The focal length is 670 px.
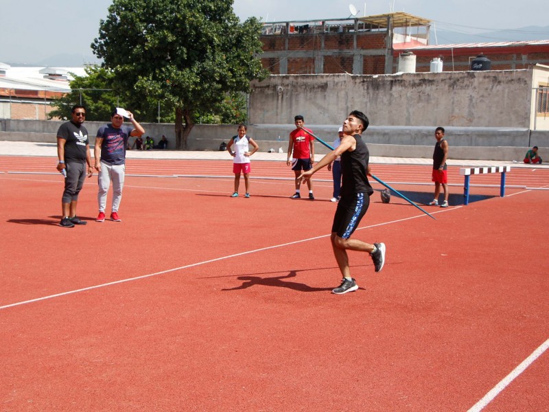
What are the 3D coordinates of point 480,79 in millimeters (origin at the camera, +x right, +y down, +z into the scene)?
(10413, -6359, 33875)

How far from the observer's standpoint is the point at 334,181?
588 inches

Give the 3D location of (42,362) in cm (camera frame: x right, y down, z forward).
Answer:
(-167, 112, 481)

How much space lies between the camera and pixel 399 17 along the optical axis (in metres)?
59.3

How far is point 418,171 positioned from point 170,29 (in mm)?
17023

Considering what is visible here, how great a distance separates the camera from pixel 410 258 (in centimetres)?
884

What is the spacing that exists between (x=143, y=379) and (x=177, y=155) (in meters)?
29.6

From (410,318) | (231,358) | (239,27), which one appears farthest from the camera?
(239,27)

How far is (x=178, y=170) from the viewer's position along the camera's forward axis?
25281mm

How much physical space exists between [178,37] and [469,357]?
33332 millimetres

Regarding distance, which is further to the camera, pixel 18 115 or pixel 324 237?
pixel 18 115

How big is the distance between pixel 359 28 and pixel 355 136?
166 ft

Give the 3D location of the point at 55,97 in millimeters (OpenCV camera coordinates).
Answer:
(-20009, -9926, 61219)

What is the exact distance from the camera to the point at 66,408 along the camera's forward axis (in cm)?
407

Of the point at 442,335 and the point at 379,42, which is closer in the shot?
the point at 442,335

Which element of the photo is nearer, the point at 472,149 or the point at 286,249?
the point at 286,249

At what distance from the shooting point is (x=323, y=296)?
6.84 metres

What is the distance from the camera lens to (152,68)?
36344mm

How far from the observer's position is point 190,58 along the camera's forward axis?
36688mm

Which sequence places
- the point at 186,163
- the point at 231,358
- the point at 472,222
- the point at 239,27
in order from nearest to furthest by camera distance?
1. the point at 231,358
2. the point at 472,222
3. the point at 186,163
4. the point at 239,27

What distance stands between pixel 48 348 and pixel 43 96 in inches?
2409

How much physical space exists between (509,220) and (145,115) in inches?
1363

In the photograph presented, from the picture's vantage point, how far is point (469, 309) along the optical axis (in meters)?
6.40
